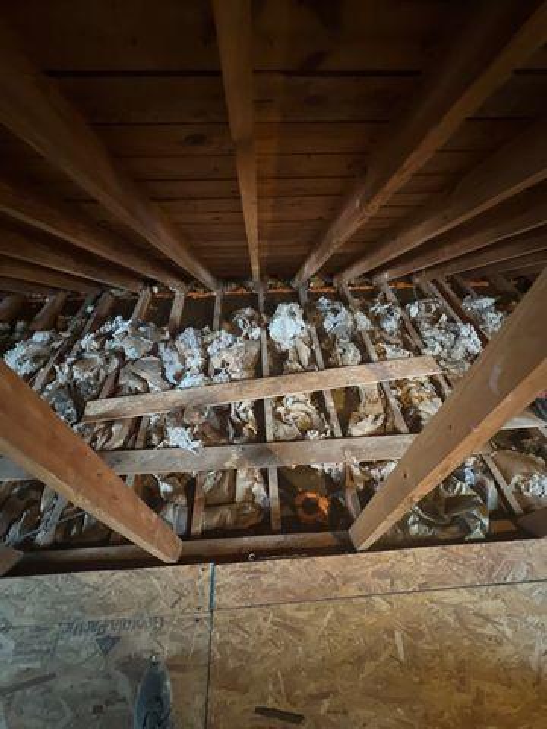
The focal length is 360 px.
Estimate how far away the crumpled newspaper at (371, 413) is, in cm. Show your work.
Edges: (368, 385), (368, 436)
True size ≈ 33.0 cm
Size in pixels = 436 − 385 = 51 px
Depth = focal length × true size / size in pixels = 360 × 33.0 / 51 = 232.9 cm
